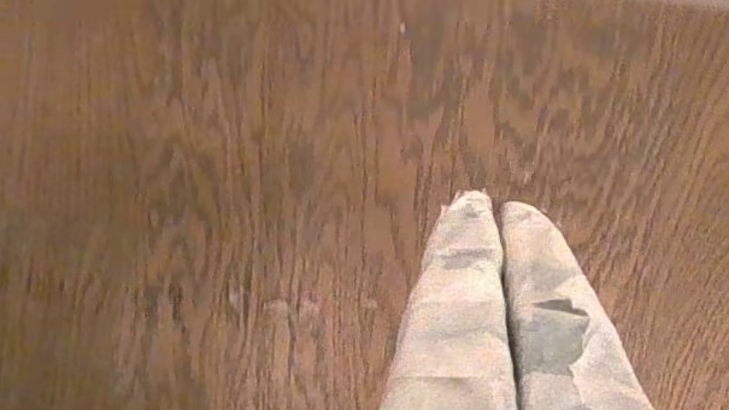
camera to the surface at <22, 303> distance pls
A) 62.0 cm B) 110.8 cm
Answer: A)
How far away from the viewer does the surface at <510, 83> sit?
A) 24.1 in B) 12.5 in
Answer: A)
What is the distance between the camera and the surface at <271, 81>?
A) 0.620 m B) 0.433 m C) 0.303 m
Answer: A)
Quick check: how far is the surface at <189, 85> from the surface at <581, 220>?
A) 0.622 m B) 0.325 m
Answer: B)
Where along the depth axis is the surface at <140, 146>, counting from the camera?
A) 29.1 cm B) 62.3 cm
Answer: B)
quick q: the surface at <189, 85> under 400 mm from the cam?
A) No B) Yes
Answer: A)
